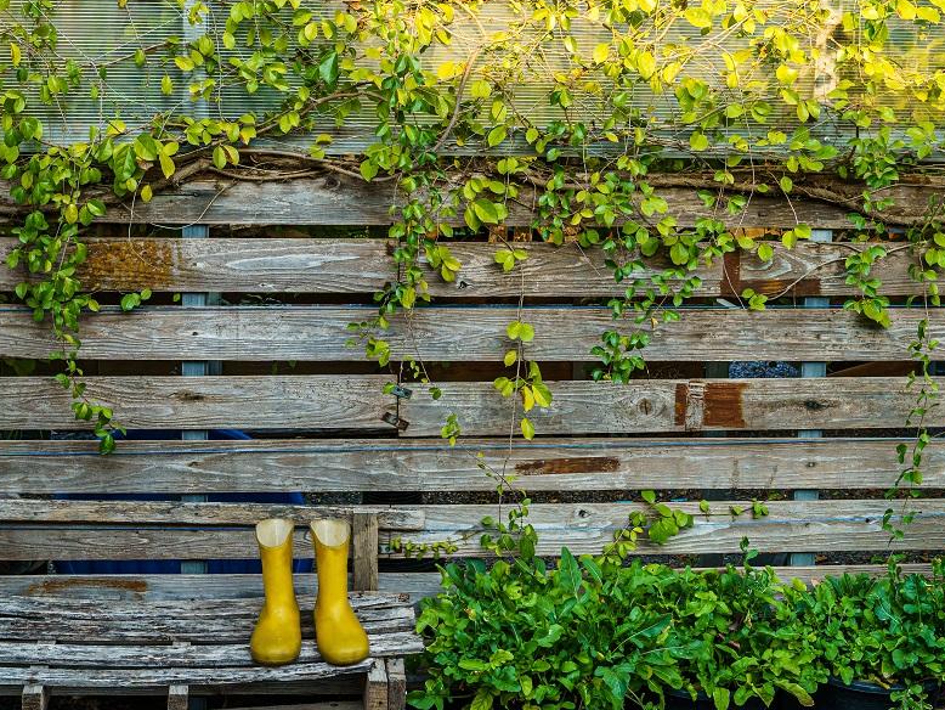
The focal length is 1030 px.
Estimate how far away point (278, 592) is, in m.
2.312
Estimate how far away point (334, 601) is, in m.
2.301
